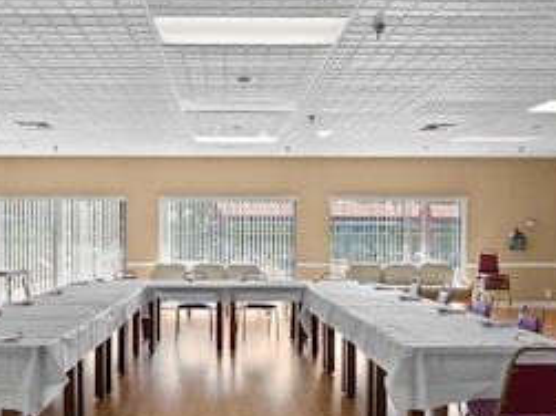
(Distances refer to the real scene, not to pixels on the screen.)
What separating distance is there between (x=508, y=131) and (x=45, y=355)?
7.91 metres

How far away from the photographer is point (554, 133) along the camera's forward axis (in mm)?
10584

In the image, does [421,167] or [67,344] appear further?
[421,167]

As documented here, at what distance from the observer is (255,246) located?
14.0 meters

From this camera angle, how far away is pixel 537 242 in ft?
46.6

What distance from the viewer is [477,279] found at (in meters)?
12.1

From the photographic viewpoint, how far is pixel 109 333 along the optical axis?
19.6 ft

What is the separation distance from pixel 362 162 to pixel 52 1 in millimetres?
9976

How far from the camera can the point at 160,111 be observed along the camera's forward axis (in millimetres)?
8385

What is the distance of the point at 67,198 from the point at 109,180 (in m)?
0.86

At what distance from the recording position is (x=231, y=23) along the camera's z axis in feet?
16.7

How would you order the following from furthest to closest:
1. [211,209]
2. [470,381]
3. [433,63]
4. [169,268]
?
1. [211,209]
2. [169,268]
3. [433,63]
4. [470,381]

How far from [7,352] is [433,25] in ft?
11.0

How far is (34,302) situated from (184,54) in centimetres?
249

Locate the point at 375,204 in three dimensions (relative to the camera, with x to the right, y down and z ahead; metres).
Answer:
(1.82, -0.04, 14.13)

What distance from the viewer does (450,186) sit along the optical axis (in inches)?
556

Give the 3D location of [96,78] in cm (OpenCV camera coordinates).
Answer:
(-164, -115, 656)

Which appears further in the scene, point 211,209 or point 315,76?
point 211,209

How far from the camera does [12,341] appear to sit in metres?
4.07

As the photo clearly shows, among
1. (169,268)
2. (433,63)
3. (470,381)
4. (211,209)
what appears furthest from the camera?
(211,209)

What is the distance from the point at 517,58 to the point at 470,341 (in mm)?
2626

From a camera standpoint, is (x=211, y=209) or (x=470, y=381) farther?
(x=211, y=209)

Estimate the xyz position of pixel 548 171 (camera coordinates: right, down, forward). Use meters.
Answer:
(5.04, -0.66, 14.21)
